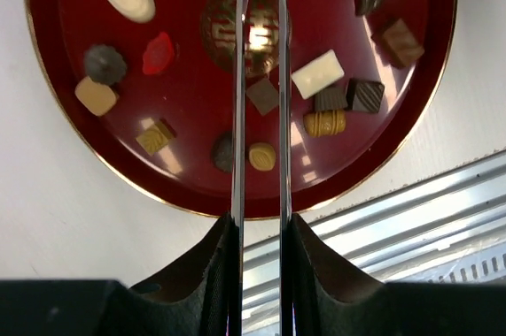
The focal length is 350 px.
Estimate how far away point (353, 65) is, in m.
0.276
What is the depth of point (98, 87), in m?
0.266
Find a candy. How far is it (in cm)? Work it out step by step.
Location: (317, 72)
Opposite edges: (297, 87), (338, 62)
Span in pixels = √((338 − 297)² + (87 − 62)²) = 48 px
Real span ≈ 3.6 cm
Depth = focal length × real span / span in pixels = 350 × 3.6 / 48 = 26.2 cm
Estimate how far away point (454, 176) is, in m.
0.314
